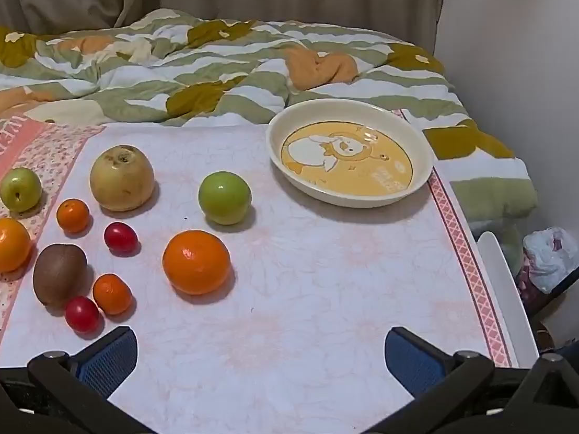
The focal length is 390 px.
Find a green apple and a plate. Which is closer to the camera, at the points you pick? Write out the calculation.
Green apple: at (224, 196), depth: about 36.7 cm
Plate: at (349, 153), depth: about 46.5 cm
Comparison: 36.7 < 46.5
Closer: green apple
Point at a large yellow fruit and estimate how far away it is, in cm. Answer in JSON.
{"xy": [123, 172], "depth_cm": 37.6}
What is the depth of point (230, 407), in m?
0.28
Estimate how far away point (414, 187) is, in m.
0.38
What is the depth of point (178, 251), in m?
0.33
